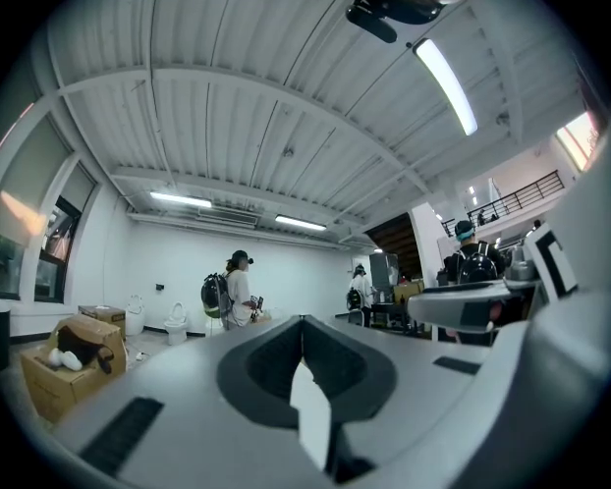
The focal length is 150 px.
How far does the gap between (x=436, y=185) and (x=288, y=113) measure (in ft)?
8.627

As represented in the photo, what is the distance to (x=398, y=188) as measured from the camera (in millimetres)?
2405

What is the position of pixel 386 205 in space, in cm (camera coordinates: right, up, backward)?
(174.5, 83.2, -290.4)

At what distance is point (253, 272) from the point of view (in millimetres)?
3523

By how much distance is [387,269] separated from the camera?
10.111ft

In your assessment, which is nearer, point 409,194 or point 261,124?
point 261,124

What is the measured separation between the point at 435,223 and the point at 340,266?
3175mm

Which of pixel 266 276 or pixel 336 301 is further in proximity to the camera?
pixel 336 301

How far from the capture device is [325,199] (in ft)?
9.292

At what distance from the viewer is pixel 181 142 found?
1.358m

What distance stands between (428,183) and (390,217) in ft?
3.538

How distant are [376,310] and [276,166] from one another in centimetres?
291.2

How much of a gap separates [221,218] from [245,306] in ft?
7.306

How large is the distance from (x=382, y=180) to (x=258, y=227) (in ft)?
10.326

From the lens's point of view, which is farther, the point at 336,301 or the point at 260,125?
the point at 336,301

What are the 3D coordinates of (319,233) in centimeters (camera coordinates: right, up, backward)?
(41.9, 33.3, -431.9)

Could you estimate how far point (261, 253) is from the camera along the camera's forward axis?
3.750 metres

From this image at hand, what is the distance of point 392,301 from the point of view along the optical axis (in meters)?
2.558

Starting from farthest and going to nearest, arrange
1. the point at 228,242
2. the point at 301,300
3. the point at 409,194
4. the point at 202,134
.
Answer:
the point at 301,300, the point at 228,242, the point at 409,194, the point at 202,134

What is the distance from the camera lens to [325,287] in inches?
172.58

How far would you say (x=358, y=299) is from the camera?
236.4 cm

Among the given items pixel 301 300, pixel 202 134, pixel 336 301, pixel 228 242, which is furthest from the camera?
pixel 336 301

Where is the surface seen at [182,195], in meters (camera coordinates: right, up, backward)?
(-2.064, 0.814, -1.979)
